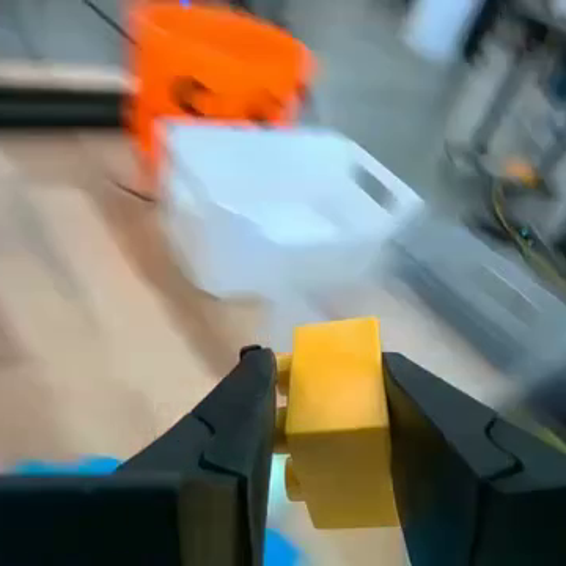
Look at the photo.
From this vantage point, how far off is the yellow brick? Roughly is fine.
Approx. 93 millimetres.
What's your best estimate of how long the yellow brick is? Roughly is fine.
Approx. 43 millimetres.
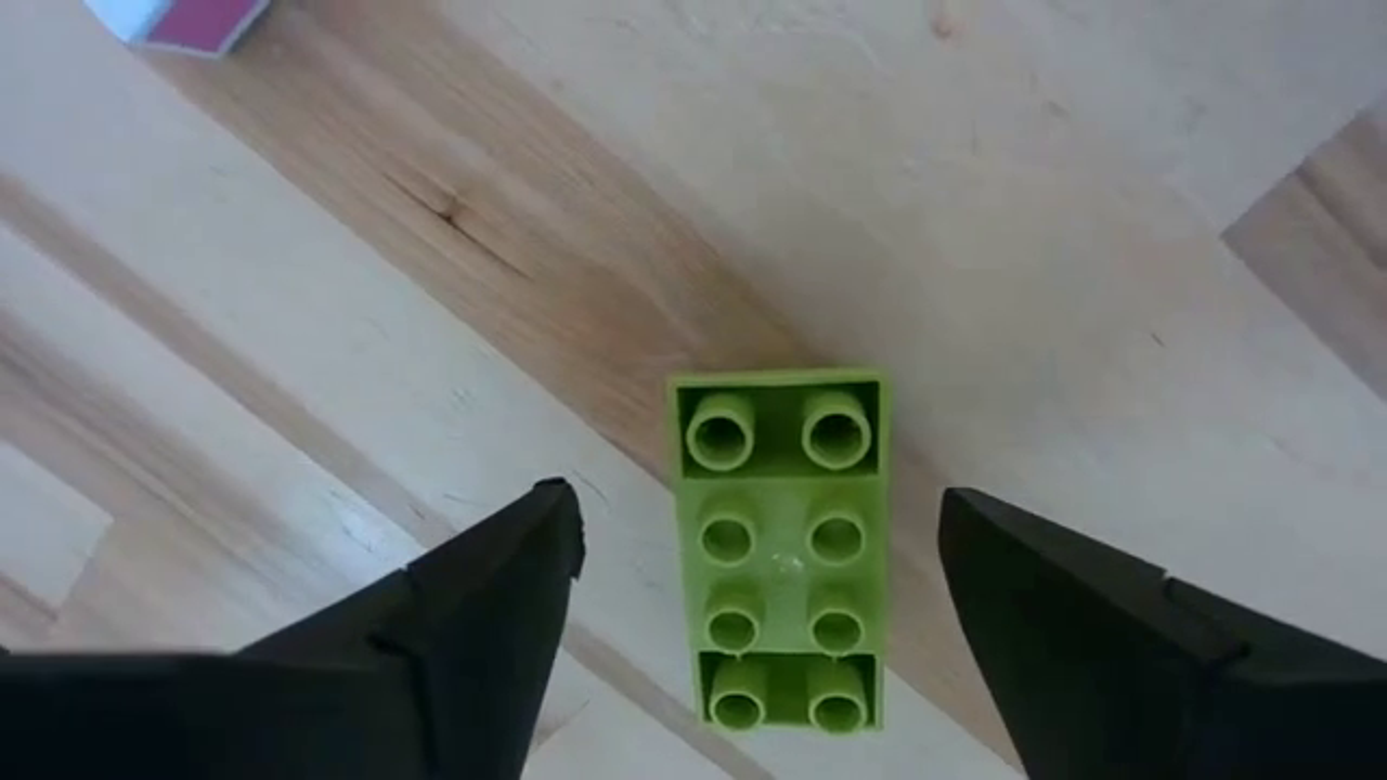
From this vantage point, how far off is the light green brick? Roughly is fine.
Approx. 108 millimetres.
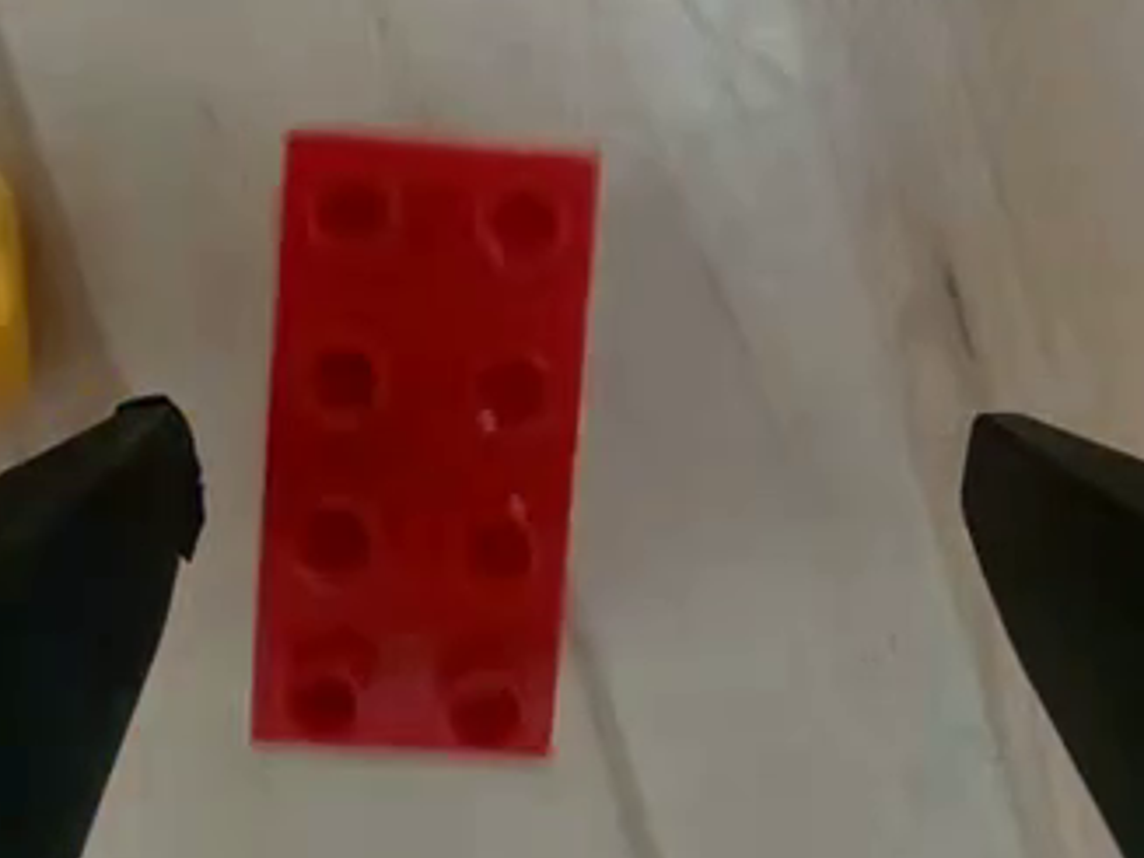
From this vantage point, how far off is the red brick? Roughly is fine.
Approx. 111 millimetres.
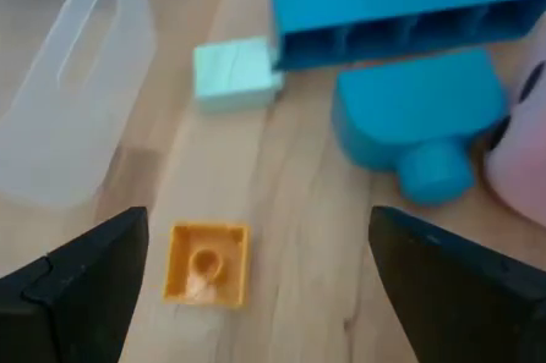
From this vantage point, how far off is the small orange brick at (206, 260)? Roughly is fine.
Approx. 160 millimetres.
